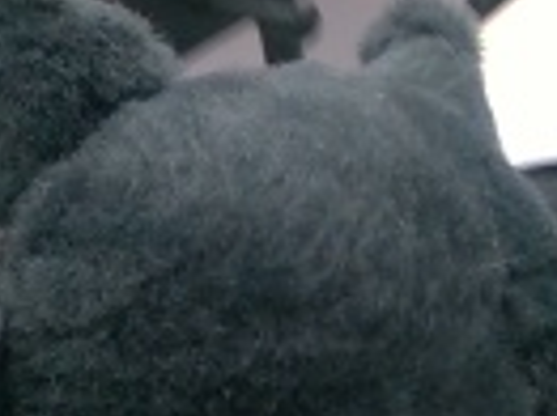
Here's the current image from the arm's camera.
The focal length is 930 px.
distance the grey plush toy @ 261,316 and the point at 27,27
38 millimetres
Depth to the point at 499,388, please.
86 millimetres
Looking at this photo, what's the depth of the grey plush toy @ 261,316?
79 millimetres
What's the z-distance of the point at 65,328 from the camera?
80 millimetres
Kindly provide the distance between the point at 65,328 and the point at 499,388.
40 millimetres
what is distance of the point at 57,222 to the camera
84 millimetres
